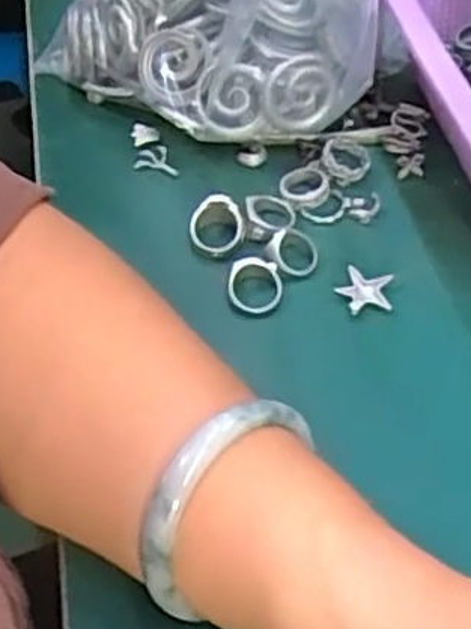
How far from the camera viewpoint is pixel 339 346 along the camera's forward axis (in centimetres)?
36.5

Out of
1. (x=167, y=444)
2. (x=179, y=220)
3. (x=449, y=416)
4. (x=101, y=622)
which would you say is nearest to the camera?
(x=167, y=444)

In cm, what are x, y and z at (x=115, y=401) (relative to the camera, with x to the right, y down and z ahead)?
(-3.7, 2.6, 26.9)

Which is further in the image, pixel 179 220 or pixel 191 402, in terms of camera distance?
pixel 179 220

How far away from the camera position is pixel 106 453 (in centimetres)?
26.2

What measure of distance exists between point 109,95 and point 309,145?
0.110 metres

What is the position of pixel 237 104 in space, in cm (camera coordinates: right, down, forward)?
(0.1, -10.1, 41.0)

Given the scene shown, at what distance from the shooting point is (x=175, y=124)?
1.391 feet

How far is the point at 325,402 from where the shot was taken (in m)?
0.357

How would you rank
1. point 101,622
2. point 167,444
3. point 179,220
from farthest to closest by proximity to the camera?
point 179,220 > point 101,622 > point 167,444

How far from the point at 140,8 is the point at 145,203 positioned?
0.098 m

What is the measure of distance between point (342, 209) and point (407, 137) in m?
0.059

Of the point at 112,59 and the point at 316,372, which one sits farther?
the point at 112,59

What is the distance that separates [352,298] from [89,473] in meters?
0.150

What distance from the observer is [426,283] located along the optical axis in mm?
376

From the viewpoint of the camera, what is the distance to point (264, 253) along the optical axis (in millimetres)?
382

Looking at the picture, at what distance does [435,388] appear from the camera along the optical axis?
357 mm

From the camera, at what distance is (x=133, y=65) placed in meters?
0.423

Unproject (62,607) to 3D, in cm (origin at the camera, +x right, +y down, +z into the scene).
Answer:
(-5.6, 9.4, 29.4)

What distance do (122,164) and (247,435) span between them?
217 mm

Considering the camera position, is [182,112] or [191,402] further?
[182,112]

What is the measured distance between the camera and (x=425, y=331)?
36.6 cm

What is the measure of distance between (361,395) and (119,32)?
0.715 ft
